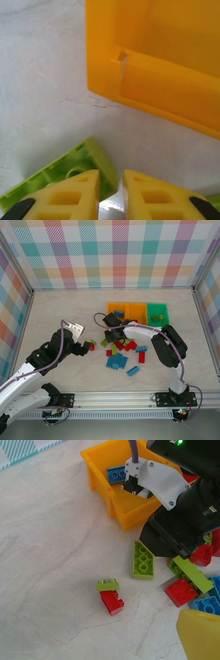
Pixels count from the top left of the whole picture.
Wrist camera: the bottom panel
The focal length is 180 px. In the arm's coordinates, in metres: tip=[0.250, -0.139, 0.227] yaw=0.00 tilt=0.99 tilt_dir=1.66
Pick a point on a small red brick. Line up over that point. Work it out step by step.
Small red brick: at (112, 602)
Where the gripper would land: (104, 644)
Offset right in the picture ≈ 0.016 m
Offset up in the picture ≈ 0.051 m
Picture right, in the arm's axes = (cos(yaw), sin(yaw)) = (cos(0.00), sin(0.00)) = (1.000, 0.000)
Picture up, in the arm's axes = (-sin(yaw), cos(yaw)) = (0.000, 1.000)
Move = offset right * picture right + offset up * picture up = 0.016 * (1.000, 0.000) + 0.051 * (0.000, 1.000) = (0.016, 0.051) m
Goal = tip + move = (0.250, -0.139) + (0.016, 0.051) = (0.266, -0.088) m
Length of the move = sqrt(0.016^2 + 0.051^2) = 0.053 m
Lined up to begin with (within 0.02 m)? 0.053 >= 0.02, so no
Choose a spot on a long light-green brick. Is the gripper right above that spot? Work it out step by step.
Long light-green brick: at (142, 559)
Where the gripper would land: (104, 644)
Offset right in the picture ≈ 0.073 m
Offset up in the picture ≈ 0.125 m
Picture right, in the arm's axes = (cos(yaw), sin(yaw)) = (cos(0.00), sin(0.00)) = (1.000, 0.000)
Picture up, in the arm's axes = (-sin(yaw), cos(yaw)) = (0.000, 1.000)
Move = offset right * picture right + offset up * picture up = 0.073 * (1.000, 0.000) + 0.125 * (0.000, 1.000) = (0.073, 0.125) m
Goal = tip + move = (0.250, -0.139) + (0.073, 0.125) = (0.323, -0.014) m
Length of the move = sqrt(0.073^2 + 0.125^2) = 0.145 m
Lined up (within 0.02 m)? 0.145 >= 0.02, so no
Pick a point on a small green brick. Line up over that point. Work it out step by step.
Small green brick: at (107, 585)
Where the gripper would land: (104, 644)
Offset right in the picture ≈ 0.012 m
Offset up in the picture ≈ 0.068 m
Picture right, in the arm's axes = (cos(yaw), sin(yaw)) = (cos(0.00), sin(0.00)) = (1.000, 0.000)
Picture up, in the arm's axes = (-sin(yaw), cos(yaw)) = (0.000, 1.000)
Move = offset right * picture right + offset up * picture up = 0.012 * (1.000, 0.000) + 0.068 * (0.000, 1.000) = (0.012, 0.068) m
Goal = tip + move = (0.250, -0.139) + (0.012, 0.068) = (0.262, -0.071) m
Length of the move = sqrt(0.012^2 + 0.068^2) = 0.069 m
Lined up to begin with (within 0.02 m)? 0.069 >= 0.02, so no
